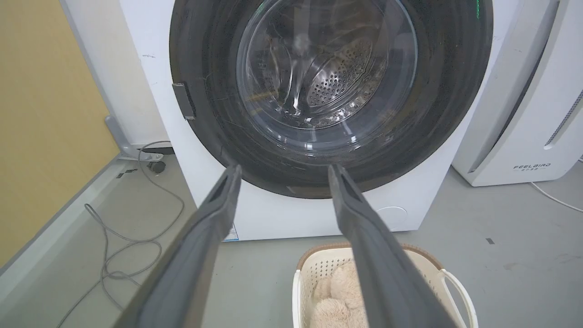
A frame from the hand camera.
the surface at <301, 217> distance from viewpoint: 23.4 in
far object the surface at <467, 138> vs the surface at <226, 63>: The surface at <467, 138>
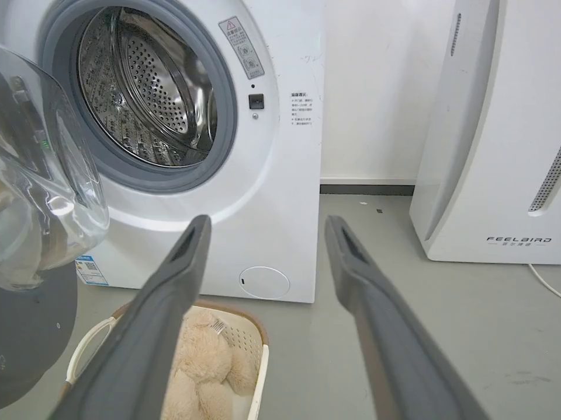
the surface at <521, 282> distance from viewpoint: 28.7 in
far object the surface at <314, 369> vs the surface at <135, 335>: The surface at <314, 369>
